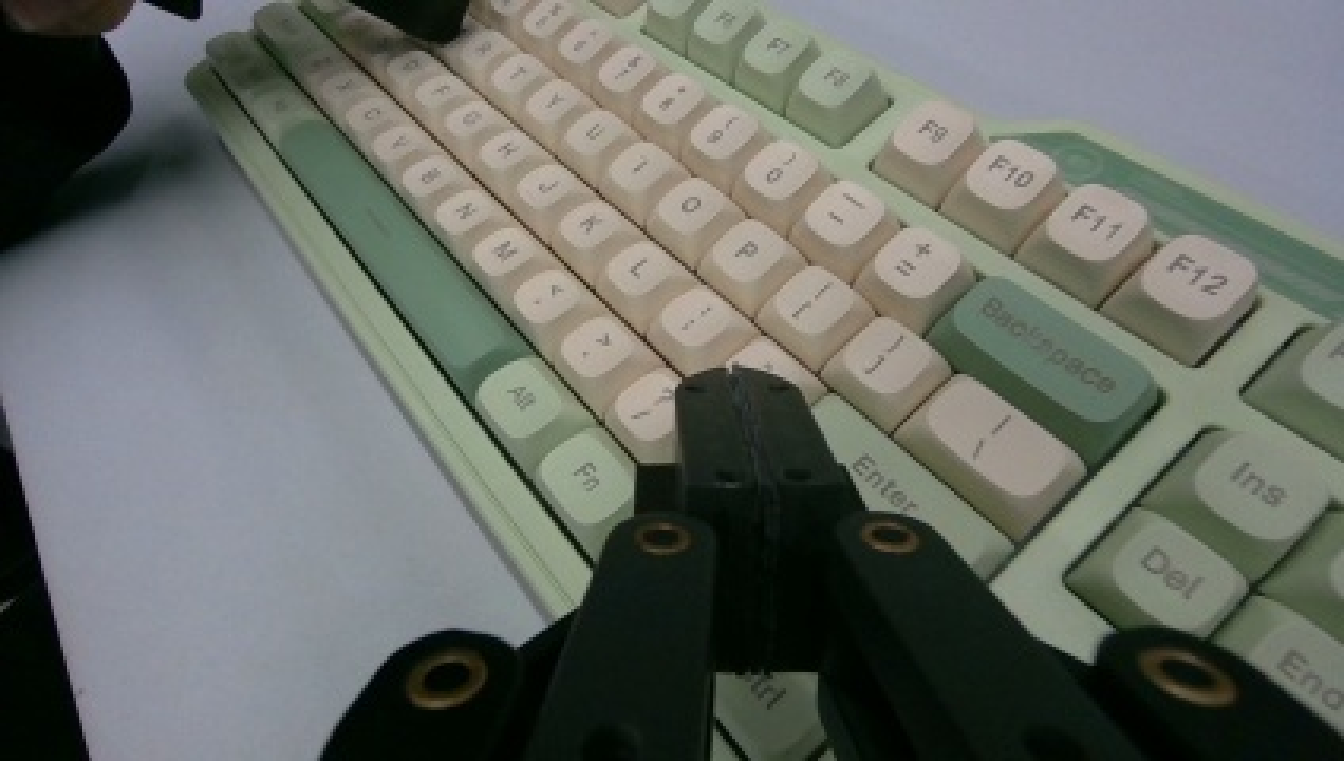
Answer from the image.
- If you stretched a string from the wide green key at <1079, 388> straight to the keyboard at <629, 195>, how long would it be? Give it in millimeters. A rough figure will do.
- 103 mm
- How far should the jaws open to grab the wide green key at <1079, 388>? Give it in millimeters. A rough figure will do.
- 18 mm
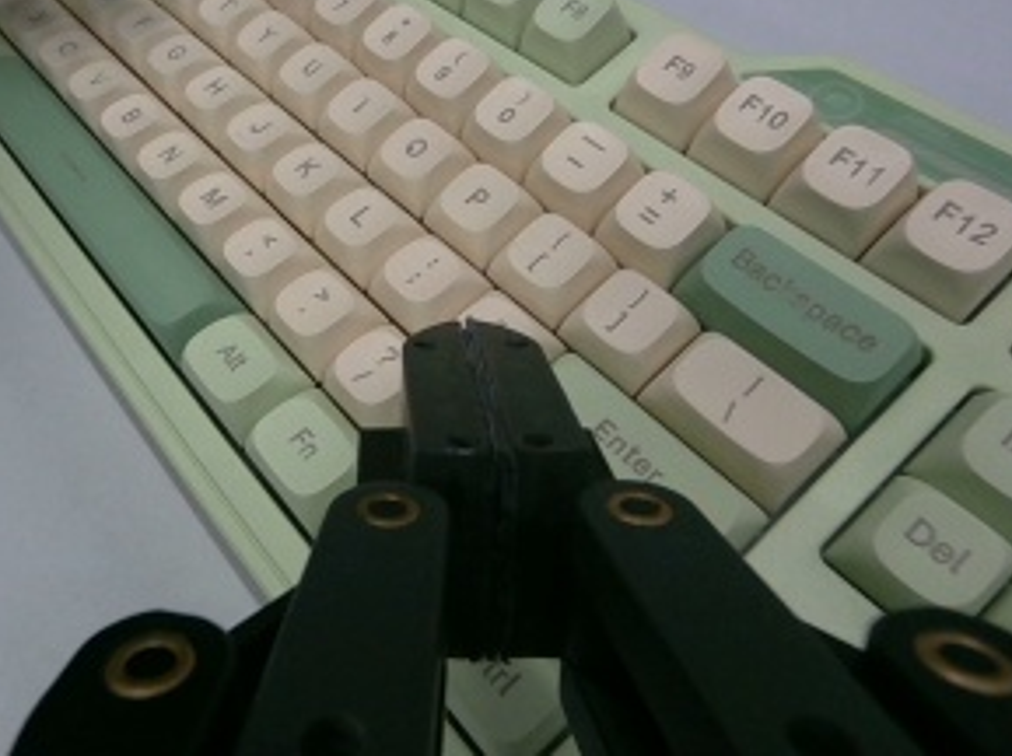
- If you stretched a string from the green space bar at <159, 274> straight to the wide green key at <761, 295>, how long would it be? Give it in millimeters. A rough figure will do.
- 113 mm
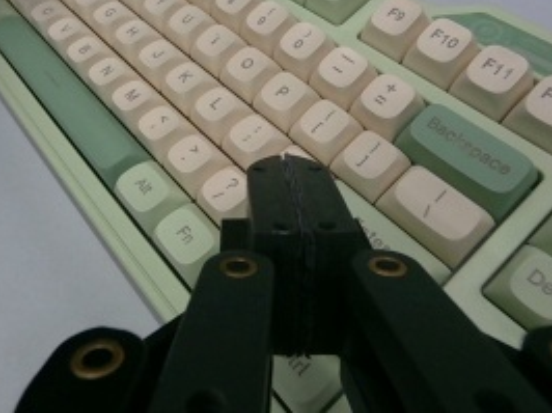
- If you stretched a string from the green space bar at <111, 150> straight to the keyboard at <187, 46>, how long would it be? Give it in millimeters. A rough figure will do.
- 53 mm
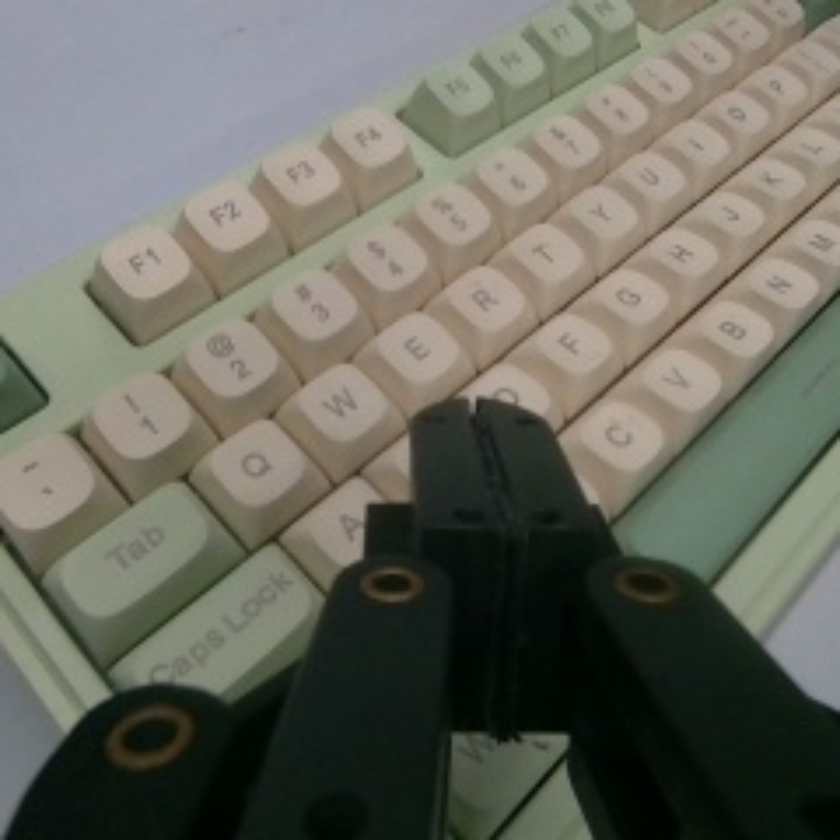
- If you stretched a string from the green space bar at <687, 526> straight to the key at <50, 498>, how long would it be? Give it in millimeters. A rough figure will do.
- 106 mm
